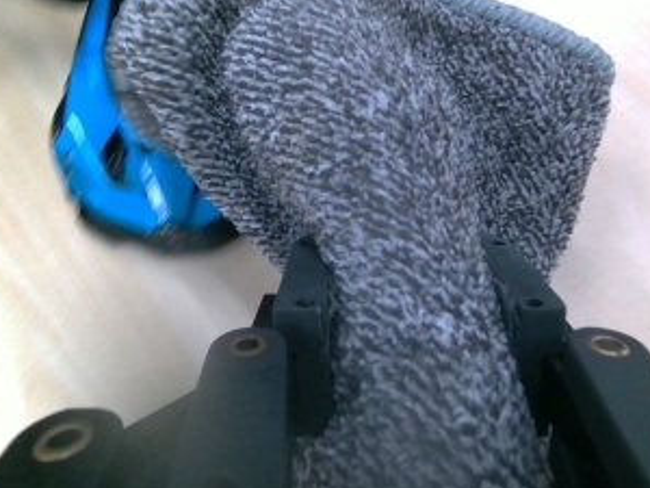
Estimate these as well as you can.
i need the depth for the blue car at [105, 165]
13.5 cm.
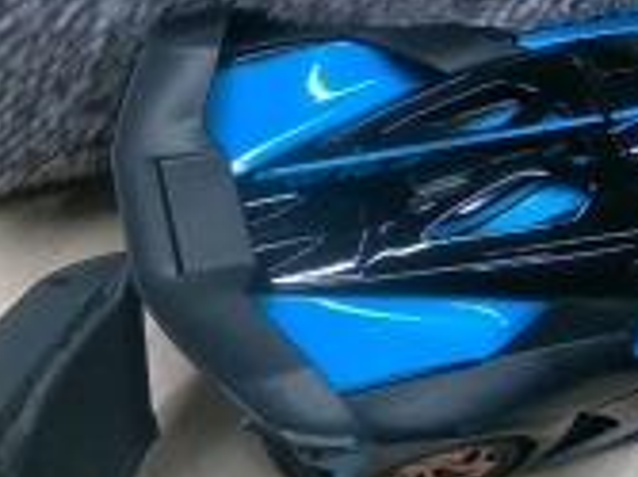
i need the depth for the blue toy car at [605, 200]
9.4 cm.
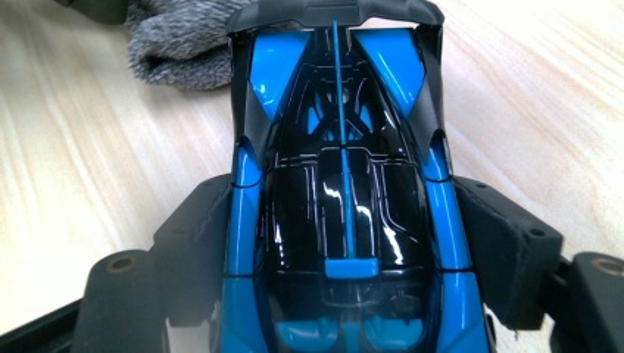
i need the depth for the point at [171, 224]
6.8 cm.
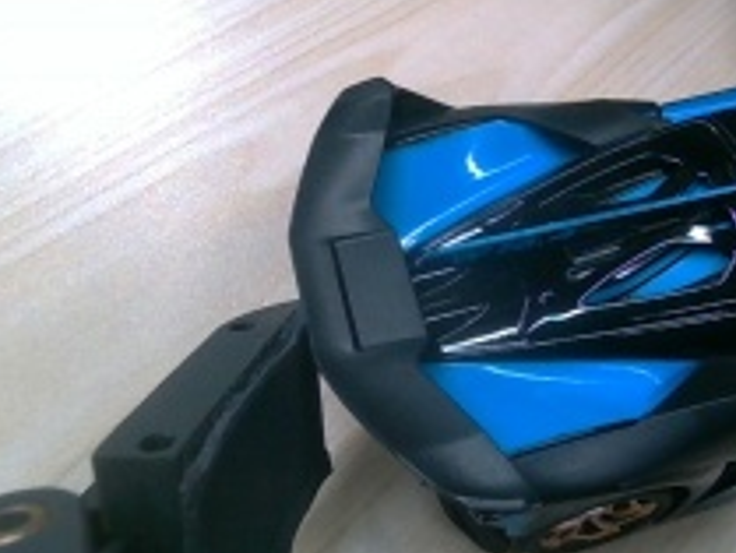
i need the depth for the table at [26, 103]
16.9 cm.
